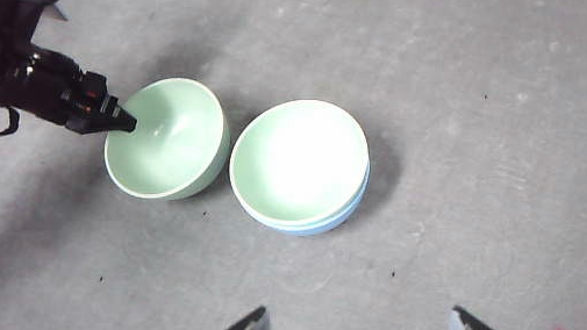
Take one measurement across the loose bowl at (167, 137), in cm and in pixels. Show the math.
Actual size ≈ 12.7 cm
Edges: (106, 138), (229, 138)
Apparent size = 229 − 106 = 123 px
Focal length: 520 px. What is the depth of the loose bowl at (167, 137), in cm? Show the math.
Distance from the camera = focal length × actual size / apparent size = 520 × 12.7 / 123 = 53.7 cm
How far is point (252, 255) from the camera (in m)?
0.537
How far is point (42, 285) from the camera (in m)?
0.540
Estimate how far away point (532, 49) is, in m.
0.620
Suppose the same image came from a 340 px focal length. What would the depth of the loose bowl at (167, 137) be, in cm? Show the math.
Distance from the camera = focal length × actual size / apparent size = 340 × 12.7 / 123 = 35.1 cm
